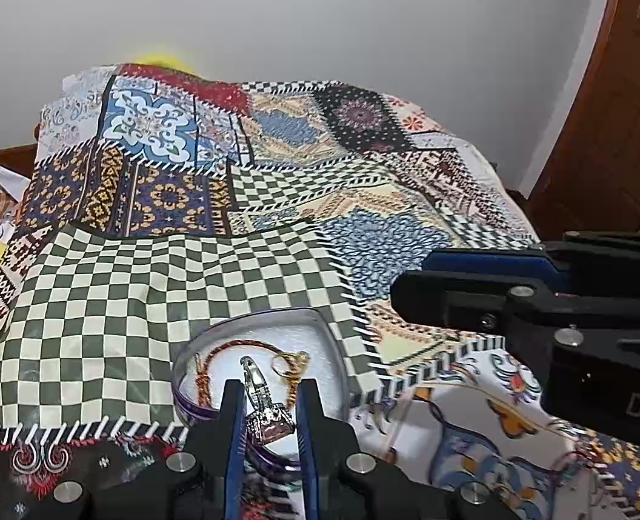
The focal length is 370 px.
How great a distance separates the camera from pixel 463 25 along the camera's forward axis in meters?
1.278

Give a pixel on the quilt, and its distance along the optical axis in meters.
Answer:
(126,302), 0.222 meters

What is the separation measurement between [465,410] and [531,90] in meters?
2.017

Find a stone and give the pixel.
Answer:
[268,415]

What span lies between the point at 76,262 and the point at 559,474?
36.7cm

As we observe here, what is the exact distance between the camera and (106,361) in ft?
0.632

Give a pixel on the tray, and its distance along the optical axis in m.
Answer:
(330, 348), 0.214 m

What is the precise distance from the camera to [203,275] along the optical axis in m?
0.277

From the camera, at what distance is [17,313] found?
18.8 centimetres

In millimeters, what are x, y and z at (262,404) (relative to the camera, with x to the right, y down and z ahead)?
(-30, 76, 184)

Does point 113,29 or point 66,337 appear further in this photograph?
point 113,29

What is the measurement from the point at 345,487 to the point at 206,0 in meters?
1.334

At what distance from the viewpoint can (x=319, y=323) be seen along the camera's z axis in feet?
0.733

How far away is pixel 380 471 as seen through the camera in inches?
2.81

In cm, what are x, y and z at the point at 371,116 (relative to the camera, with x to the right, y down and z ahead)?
(10.5, -28.3, 69.1)

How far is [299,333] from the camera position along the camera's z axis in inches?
8.75

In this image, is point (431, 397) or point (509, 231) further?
point (509, 231)

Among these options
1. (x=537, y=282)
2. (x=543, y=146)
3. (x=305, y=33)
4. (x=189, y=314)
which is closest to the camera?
(x=537, y=282)

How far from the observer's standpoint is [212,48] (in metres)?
1.099

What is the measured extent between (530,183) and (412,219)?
2065 mm
